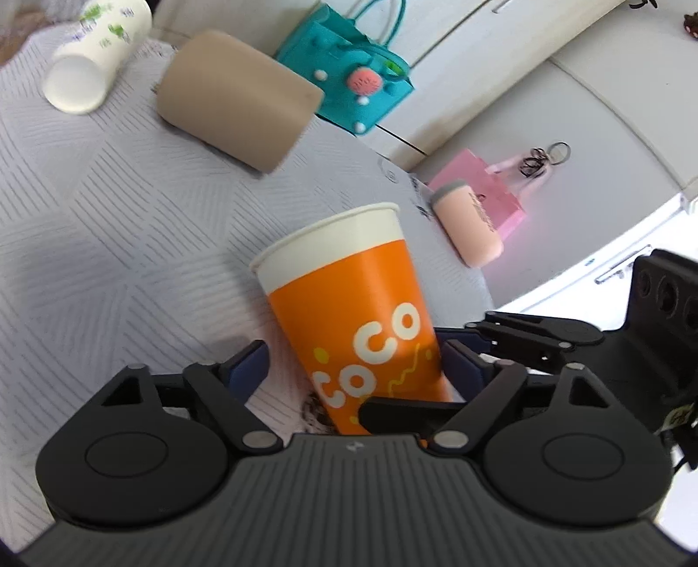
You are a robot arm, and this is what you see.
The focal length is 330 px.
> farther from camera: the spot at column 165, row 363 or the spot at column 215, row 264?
The spot at column 215, row 264
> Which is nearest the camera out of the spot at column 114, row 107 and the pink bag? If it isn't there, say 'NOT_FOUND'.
The spot at column 114, row 107
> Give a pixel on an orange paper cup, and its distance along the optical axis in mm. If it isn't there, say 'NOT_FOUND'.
column 349, row 313, 128 mm
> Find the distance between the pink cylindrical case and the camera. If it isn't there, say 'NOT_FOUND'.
393 mm
